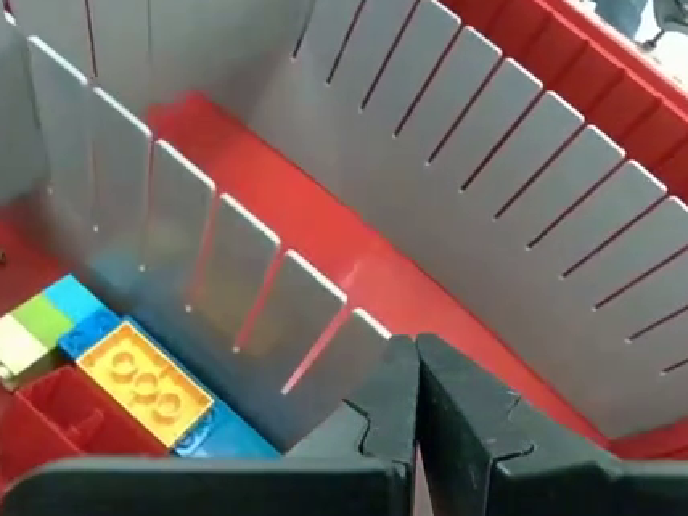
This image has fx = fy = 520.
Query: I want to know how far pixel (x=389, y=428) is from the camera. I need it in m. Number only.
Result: 0.07
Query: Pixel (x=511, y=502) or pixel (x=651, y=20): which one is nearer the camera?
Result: pixel (x=511, y=502)
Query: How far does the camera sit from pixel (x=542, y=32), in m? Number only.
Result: 0.36
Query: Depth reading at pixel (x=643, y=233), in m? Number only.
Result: 0.31
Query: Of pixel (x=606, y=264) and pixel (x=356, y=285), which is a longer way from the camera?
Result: pixel (x=356, y=285)
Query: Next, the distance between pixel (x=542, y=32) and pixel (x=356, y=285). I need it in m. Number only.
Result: 0.23
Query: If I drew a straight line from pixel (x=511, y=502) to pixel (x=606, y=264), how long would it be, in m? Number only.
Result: 0.33
